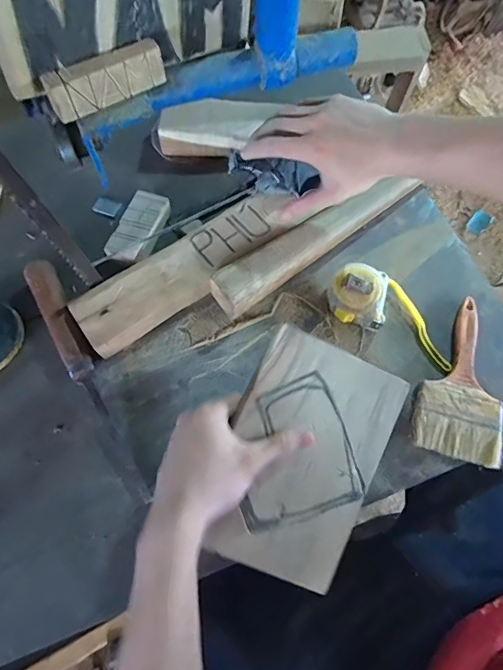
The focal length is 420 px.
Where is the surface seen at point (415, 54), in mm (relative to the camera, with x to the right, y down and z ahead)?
(402, -688, 1037)

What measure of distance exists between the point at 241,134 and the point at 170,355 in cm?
31.0

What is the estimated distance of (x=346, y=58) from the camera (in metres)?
0.330

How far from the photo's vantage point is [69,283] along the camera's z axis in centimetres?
49.8

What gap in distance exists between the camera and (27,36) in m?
0.246

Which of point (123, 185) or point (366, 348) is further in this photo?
point (123, 185)

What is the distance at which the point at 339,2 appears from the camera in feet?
3.519

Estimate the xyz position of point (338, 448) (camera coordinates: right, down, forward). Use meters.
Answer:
(0.080, 0.106, 0.392)

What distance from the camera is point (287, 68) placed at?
0.321 meters

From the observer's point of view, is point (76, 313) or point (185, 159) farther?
point (185, 159)

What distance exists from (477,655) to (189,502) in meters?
0.285

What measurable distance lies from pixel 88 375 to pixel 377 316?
32.2 centimetres

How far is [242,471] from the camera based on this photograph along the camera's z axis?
34.6cm

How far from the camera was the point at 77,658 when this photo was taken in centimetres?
96.4

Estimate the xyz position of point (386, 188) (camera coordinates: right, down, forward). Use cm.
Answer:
(17.7, -19.2, 55.4)

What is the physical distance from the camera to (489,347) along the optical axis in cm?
48.5

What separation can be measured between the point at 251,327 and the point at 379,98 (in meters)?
1.294

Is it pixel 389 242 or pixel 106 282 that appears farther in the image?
pixel 389 242

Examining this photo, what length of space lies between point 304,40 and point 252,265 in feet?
0.701

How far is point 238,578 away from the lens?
41.7cm

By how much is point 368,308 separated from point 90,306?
0.997ft

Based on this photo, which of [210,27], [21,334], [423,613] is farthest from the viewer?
[21,334]

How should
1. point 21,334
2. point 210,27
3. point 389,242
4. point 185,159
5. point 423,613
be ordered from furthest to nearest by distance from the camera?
point 185,159, point 389,242, point 21,334, point 423,613, point 210,27
